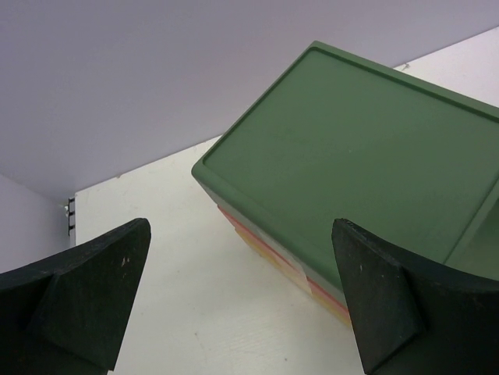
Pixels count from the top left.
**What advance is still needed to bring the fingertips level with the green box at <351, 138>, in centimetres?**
About 10.8 cm

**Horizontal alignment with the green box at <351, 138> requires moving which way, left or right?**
Right

